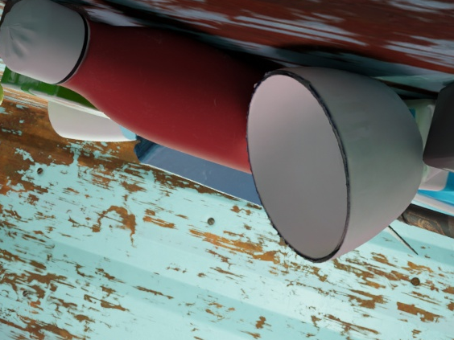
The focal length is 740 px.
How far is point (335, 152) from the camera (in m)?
0.408
